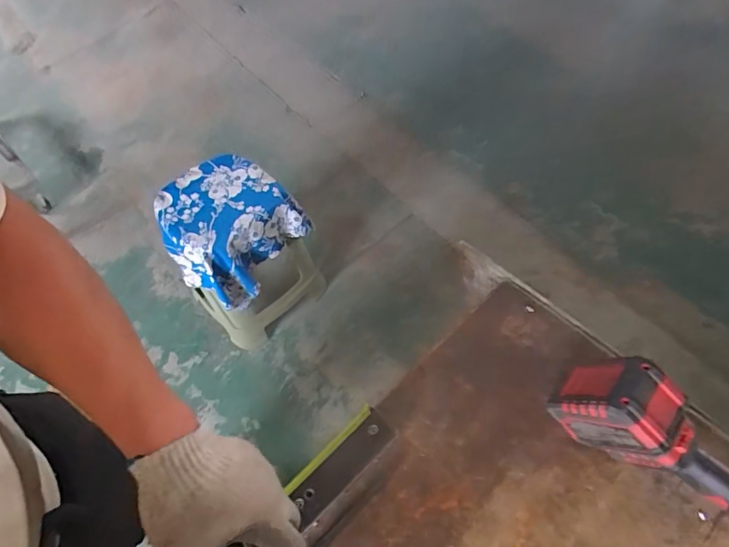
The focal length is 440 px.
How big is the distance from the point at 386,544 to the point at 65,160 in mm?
2238

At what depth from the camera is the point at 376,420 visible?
0.552 metres

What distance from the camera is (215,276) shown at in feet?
3.765

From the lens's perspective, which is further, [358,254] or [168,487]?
[358,254]

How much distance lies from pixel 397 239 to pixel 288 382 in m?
0.656

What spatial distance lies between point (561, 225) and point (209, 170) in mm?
1278

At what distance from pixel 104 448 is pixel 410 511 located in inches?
17.53

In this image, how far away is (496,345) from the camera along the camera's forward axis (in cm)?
61.2

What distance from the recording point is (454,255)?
5.235ft

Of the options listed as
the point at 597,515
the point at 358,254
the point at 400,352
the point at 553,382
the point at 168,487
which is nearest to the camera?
the point at 168,487

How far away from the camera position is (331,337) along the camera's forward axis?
143.9cm

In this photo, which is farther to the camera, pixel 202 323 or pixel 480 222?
pixel 480 222

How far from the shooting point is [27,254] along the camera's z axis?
322 millimetres

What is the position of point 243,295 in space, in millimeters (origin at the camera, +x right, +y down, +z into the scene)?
(-347, 64, 1260)

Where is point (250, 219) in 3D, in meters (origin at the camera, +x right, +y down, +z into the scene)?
(-0.297, -0.141, 1.148)

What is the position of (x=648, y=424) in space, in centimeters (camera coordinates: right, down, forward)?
(27.4, 14.6, 42.8)

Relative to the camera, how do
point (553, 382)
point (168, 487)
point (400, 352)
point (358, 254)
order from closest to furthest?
1. point (168, 487)
2. point (553, 382)
3. point (400, 352)
4. point (358, 254)

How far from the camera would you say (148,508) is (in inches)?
12.51

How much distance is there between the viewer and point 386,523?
50.1 centimetres

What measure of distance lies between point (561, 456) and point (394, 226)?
3.974 ft

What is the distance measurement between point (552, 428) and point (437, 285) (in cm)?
104.2

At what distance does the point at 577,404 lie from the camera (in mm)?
482

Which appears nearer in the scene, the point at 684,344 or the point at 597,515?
the point at 597,515
